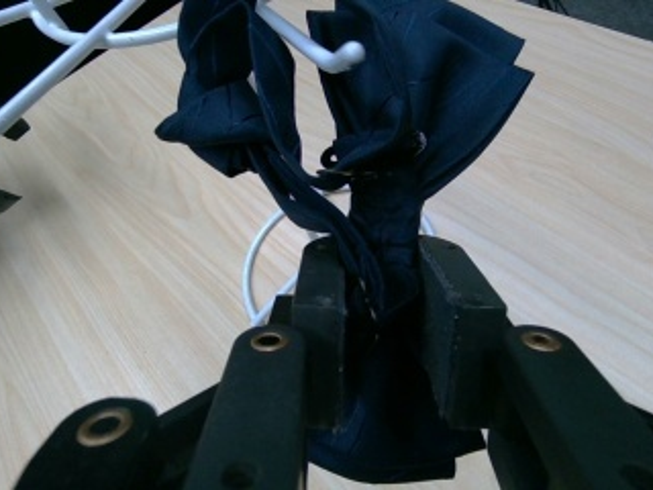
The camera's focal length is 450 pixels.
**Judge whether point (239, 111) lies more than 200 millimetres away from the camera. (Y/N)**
N

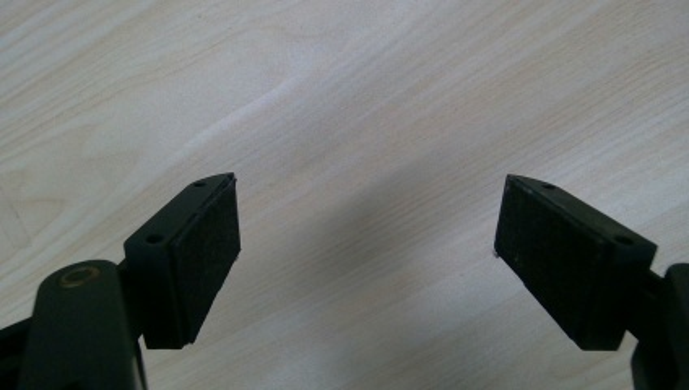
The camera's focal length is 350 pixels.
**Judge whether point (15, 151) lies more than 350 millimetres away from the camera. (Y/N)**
N

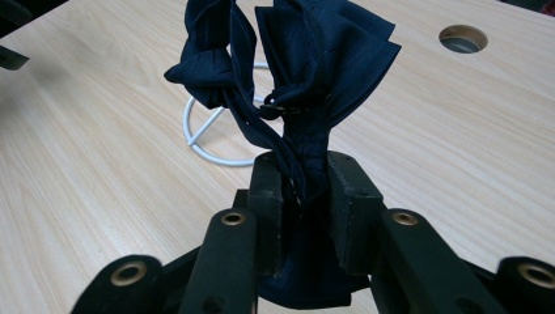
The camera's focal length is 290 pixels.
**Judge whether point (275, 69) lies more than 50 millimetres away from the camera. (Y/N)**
Y

